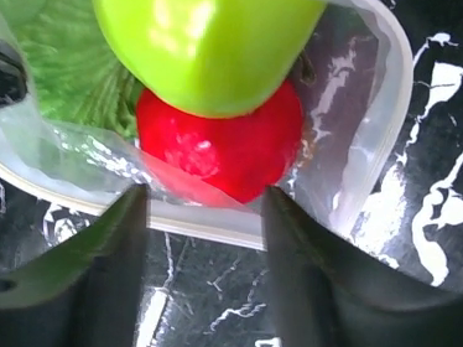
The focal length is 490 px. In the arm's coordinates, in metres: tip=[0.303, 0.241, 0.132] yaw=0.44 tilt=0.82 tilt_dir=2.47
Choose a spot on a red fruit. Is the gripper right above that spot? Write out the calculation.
Red fruit: at (239, 155)
Where the gripper would land: (277, 154)
Offset right in the image ~ -0.013 m
Offset up in the image ~ 0.001 m
Image right, in the arm's axes = (cos(yaw), sin(yaw)) = (cos(0.44), sin(0.44)) = (0.905, 0.426)
Image up, in the arm's axes = (-sin(yaw), cos(yaw)) = (-0.426, 0.905)
Move = offset right * image right + offset up * image up = -0.013 * (0.905, 0.426) + 0.001 * (-0.426, 0.905) = (-0.012, -0.005) m
New position = tip + move = (0.303, 0.241) + (-0.012, -0.005) = (0.291, 0.236) m
Distance to move = sqrt((-0.012)**2 + (-0.005)**2) = 0.013 m
Lined up (within 0.02 m)? 0.013 < 0.02, so yes
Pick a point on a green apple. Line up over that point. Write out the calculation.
Green apple: at (212, 31)
Where the gripper would land: (277, 154)
Offset right in the image ~ 0.000 m
Offset up in the image ~ 0.050 m
Image right, in the arm's axes = (cos(yaw), sin(yaw)) = (cos(0.44), sin(0.44)) = (0.905, 0.426)
Image up, in the arm's axes = (-sin(yaw), cos(yaw)) = (-0.426, 0.905)
Move = offset right * image right + offset up * image up = 0.000 * (0.905, 0.426) + 0.050 * (-0.426, 0.905) = (-0.021, 0.045) m
New position = tip + move = (0.303, 0.241) + (-0.021, 0.045) = (0.282, 0.286) m
Distance to move = sqrt((-0.021)**2 + 0.045**2) = 0.050 m
Lined up before the move (within 0.02 m)? 0.050 >= 0.02, so no
